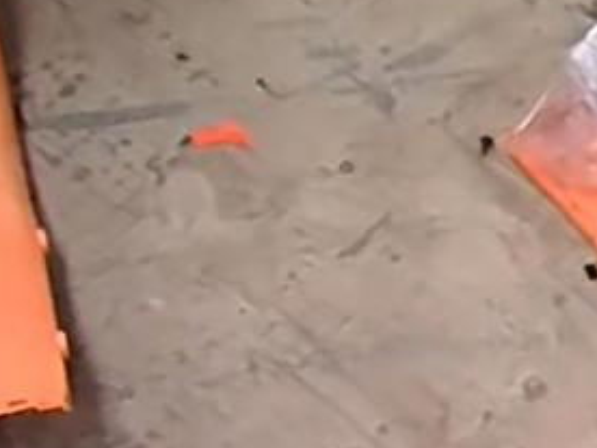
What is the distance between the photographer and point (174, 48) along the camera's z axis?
1153 mm

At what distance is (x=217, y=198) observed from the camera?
1087mm

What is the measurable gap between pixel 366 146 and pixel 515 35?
0.21 metres

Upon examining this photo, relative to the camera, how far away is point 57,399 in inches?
34.79

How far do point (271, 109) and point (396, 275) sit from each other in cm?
19.6

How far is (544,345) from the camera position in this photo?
3.446ft

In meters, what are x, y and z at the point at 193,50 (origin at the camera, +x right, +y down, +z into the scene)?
(-0.097, -0.160, 1.161)

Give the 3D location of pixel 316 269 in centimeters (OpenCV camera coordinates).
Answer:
(1.6, 3.9, 107.5)

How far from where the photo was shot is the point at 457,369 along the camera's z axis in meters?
1.03

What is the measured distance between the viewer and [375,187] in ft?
3.67

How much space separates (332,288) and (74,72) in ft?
1.00

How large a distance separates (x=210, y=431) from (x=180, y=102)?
0.31 m

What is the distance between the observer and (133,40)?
115.6 centimetres

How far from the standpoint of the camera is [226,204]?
1.09 metres

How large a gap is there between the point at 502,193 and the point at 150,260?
1.044 feet

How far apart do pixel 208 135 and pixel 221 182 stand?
5.2 cm

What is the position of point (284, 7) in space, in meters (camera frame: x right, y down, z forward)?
(-0.014, -0.206, 1.204)

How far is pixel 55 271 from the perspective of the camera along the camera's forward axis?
40.39 inches
